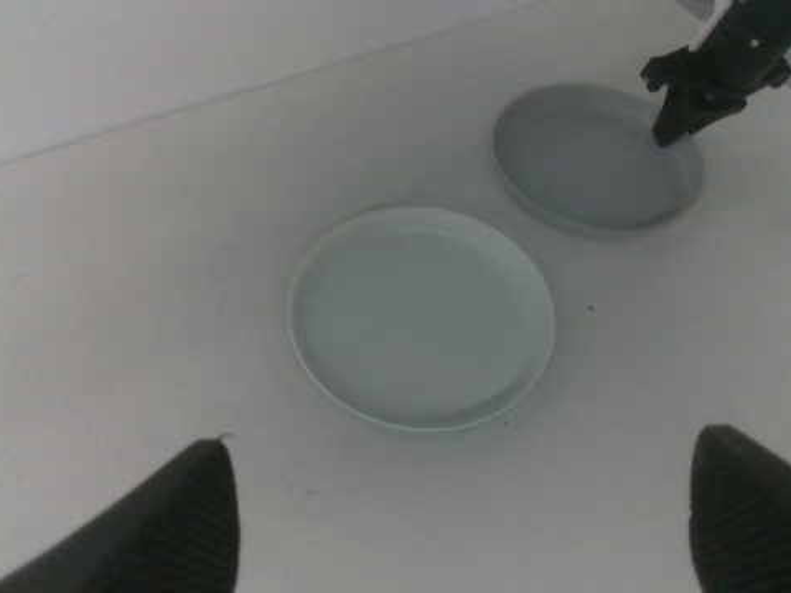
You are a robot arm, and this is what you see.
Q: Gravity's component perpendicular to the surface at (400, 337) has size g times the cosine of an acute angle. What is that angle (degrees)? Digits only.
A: 2
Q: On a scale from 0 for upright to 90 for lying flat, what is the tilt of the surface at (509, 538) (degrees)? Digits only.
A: 90
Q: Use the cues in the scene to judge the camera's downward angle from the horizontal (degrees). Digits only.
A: 53
